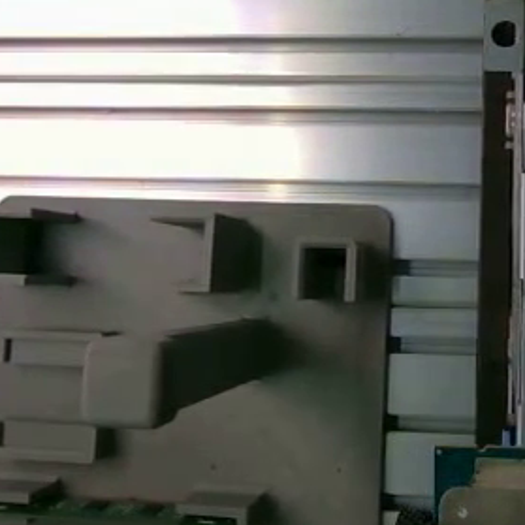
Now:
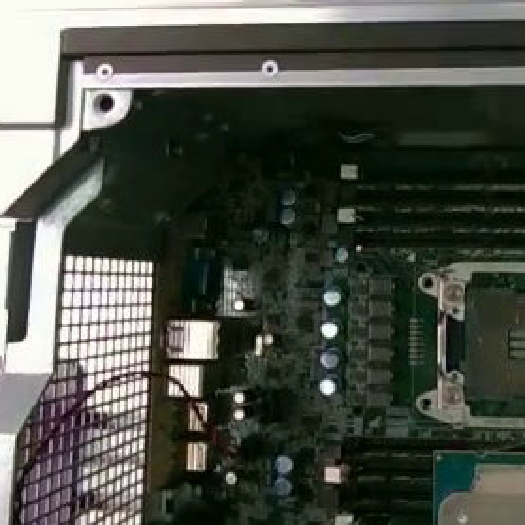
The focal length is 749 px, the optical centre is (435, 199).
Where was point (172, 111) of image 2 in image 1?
out of view
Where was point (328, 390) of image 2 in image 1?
out of view
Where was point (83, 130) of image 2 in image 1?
out of view
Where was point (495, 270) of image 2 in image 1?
out of view
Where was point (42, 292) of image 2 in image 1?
out of view
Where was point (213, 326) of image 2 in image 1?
out of view
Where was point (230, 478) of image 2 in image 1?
out of view
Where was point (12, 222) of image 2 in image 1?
out of view
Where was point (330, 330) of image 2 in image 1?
out of view
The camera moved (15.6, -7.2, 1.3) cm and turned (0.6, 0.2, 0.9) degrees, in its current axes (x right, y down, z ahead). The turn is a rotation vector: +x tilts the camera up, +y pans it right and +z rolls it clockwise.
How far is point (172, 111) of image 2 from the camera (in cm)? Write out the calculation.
Match in image 1: out of view, so can't triangulate
Depth ≈ 23.5 cm
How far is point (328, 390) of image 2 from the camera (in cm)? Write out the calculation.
Match in image 1: out of view, so can't triangulate
Depth ≈ 33.6 cm
